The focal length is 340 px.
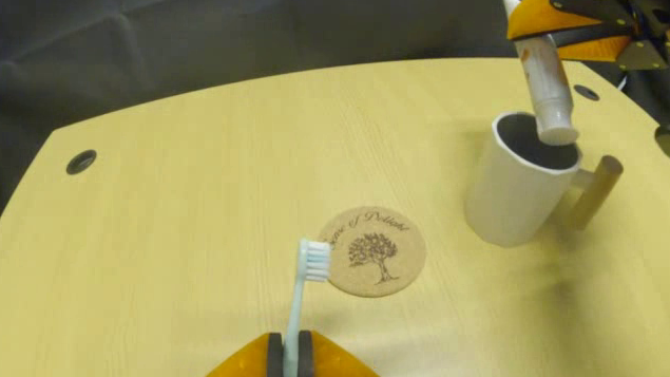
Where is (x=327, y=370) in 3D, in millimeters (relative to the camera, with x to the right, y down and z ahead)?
(-1, 74, 105)

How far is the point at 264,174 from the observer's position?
1.241 ft

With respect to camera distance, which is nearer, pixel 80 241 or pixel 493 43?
pixel 80 241

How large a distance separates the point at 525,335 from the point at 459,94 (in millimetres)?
407

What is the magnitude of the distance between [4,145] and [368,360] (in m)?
1.079

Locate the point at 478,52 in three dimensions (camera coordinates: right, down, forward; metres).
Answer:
(0.347, -0.360, 0.686)

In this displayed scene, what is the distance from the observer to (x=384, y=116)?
0.452 metres

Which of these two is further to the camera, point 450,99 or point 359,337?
point 450,99

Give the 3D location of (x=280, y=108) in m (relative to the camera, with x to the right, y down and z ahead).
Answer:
(-0.078, -0.135, 0.480)

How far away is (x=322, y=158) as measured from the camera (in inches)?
15.47

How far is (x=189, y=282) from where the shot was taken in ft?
0.912

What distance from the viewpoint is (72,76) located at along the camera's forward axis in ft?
1.803

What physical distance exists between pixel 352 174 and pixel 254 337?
21.7cm

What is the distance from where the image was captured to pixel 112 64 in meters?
0.564

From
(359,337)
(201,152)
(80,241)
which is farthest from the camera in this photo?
(201,152)

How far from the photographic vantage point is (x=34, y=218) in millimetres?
339

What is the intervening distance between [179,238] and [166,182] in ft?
0.338

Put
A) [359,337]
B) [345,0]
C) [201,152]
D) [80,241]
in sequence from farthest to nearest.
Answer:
[345,0] > [201,152] > [80,241] > [359,337]

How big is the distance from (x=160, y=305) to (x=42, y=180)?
37.7cm

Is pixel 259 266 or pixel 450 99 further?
pixel 450 99

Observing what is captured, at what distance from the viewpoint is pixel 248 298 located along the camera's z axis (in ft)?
0.878

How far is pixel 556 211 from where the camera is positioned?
12.64 inches

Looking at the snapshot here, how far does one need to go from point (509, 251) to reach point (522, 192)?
0.082 m
